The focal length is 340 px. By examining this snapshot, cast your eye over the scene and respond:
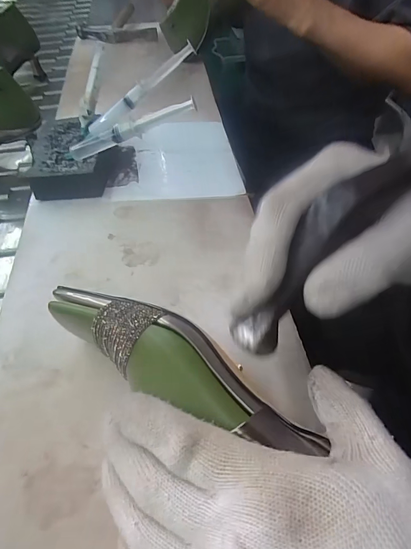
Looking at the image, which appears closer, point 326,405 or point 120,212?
point 326,405

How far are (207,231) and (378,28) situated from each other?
479mm

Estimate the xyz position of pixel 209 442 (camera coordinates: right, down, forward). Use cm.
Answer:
(0.2, 7.7, 15.4)

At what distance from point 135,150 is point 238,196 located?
0.162 metres

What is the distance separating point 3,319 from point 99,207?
6.09 inches

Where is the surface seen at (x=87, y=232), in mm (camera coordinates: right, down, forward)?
(-126, -45, 356)

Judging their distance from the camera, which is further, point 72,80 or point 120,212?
point 72,80

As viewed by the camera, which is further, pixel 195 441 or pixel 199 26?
pixel 199 26

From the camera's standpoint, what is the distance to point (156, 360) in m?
0.187

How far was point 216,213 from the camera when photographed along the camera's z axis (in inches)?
14.49

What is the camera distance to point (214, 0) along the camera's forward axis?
1.924ft

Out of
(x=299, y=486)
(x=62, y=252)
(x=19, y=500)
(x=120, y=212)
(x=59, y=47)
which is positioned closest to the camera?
(x=299, y=486)

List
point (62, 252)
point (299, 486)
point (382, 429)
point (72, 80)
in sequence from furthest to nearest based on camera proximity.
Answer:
point (72, 80)
point (62, 252)
point (382, 429)
point (299, 486)

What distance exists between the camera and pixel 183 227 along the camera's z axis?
0.352m

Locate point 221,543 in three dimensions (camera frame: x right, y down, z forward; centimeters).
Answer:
(0.6, 11.0, 13.7)

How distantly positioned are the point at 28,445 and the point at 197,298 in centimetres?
16.2

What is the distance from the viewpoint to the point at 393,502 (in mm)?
133

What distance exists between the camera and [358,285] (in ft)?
0.508

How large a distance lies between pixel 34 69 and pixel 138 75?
236mm

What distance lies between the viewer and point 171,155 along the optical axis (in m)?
0.444

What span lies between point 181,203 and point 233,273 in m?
0.118

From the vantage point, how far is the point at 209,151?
44.8 cm

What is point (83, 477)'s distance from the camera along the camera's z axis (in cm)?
21.5
